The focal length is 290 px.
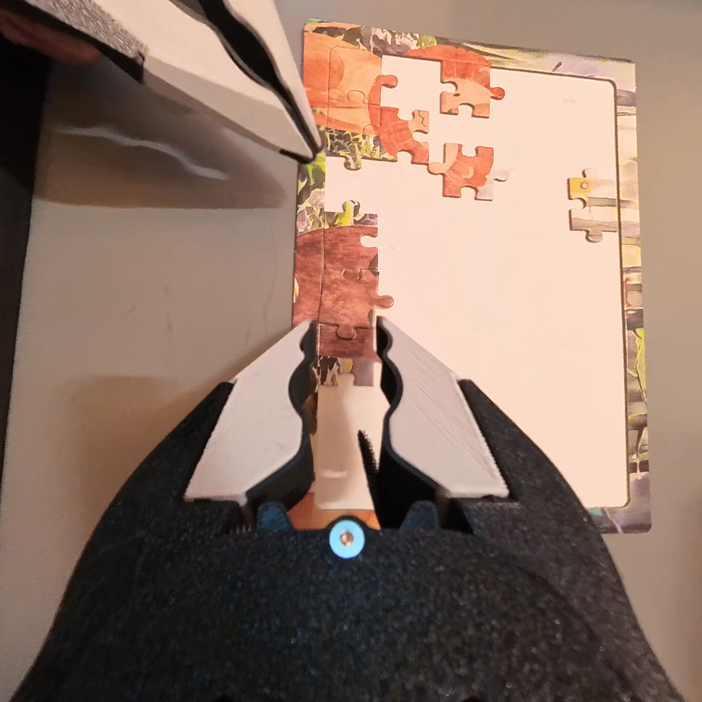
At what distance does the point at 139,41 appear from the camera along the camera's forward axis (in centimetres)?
9.0

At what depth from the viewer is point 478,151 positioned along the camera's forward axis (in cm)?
18.4

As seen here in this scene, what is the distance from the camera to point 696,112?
0.653 feet

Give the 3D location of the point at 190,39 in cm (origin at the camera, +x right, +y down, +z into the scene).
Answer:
(-5.3, -10.2, 9.7)

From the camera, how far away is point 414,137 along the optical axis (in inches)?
7.20

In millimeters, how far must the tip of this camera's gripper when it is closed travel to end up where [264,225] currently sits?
78

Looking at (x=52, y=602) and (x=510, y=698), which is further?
(x=52, y=602)

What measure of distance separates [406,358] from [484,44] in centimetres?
22.7

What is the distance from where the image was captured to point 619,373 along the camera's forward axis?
18.2 cm

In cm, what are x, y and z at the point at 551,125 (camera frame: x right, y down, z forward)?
(12.9, -14.5, 19.0)

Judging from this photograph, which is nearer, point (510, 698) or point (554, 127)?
point (510, 698)

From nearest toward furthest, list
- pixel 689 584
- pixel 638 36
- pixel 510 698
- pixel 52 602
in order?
1. pixel 510 698
2. pixel 52 602
3. pixel 689 584
4. pixel 638 36

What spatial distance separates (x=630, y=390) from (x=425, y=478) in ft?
0.638

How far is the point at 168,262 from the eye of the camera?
16.4 centimetres

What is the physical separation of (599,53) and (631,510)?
295 mm

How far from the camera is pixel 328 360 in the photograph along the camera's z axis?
168 millimetres

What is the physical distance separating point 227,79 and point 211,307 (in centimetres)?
10.0

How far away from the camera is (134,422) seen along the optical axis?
0.514ft

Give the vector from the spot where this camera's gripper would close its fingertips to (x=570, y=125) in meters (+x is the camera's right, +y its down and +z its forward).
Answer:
(0.143, -0.131, 0.039)

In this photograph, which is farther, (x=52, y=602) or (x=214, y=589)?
(x=52, y=602)

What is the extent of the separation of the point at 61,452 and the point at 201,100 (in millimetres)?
178

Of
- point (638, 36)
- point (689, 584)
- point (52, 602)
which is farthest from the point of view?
point (638, 36)

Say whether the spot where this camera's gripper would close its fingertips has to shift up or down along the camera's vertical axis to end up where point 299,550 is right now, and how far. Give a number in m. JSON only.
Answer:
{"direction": "down", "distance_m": 0.049}

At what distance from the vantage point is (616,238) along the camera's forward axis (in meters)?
0.189

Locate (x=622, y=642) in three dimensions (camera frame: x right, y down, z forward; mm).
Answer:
(40, 43, 43)

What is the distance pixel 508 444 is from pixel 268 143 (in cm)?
14.4

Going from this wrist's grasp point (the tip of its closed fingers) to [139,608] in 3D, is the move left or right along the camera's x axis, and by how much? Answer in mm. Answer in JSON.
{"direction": "left", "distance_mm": 30}
